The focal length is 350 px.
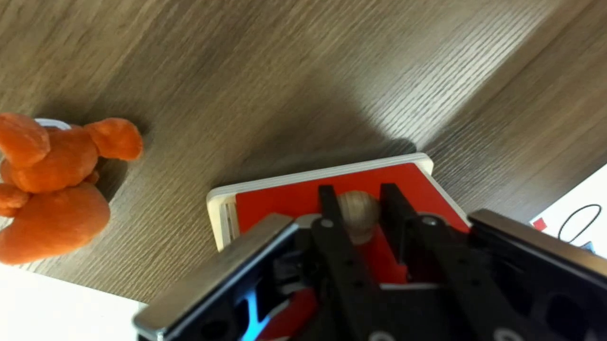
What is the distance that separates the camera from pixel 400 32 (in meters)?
0.19

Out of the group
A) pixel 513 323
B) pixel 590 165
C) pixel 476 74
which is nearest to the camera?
pixel 513 323

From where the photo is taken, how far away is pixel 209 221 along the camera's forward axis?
23.3cm

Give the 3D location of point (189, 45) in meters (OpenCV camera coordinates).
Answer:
(-0.056, -0.061, 0.168)

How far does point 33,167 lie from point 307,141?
135 millimetres

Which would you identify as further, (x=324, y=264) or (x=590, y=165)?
(x=590, y=165)

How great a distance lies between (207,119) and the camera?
0.629ft

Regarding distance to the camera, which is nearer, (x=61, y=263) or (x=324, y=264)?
(x=324, y=264)

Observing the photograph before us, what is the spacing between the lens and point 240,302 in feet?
0.31

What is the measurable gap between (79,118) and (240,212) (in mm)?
94

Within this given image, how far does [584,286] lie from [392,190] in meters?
0.08

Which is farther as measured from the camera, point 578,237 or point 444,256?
point 578,237

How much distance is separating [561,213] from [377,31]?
0.897 feet

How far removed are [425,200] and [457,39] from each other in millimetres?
94

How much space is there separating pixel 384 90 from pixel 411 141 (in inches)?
1.80

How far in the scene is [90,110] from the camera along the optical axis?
175 millimetres

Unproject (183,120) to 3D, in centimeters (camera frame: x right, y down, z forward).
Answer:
(-6.6, -2.8, 18.9)

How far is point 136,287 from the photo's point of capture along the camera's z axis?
0.828ft

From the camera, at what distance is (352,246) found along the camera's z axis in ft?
0.34

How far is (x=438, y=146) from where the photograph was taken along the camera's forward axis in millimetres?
243

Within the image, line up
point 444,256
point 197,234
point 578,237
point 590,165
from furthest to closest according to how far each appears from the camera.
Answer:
point 578,237 → point 590,165 → point 197,234 → point 444,256

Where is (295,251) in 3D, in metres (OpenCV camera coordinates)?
(-0.004, 0.027, 0.119)

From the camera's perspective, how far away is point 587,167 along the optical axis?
295mm
